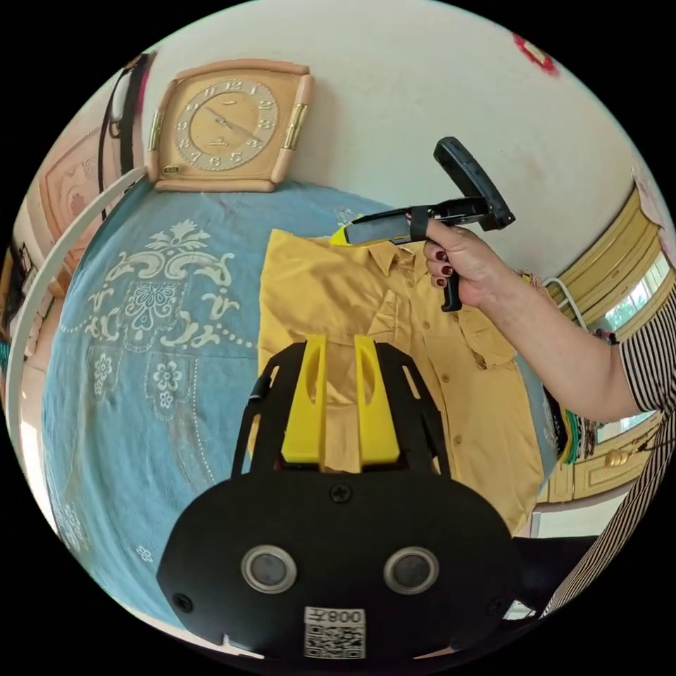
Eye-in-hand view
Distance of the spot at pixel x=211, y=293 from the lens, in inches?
~8.7 inches
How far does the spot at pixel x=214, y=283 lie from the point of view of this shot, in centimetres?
~22.9 centimetres
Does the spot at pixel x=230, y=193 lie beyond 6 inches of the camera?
yes
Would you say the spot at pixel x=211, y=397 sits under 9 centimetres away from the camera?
no
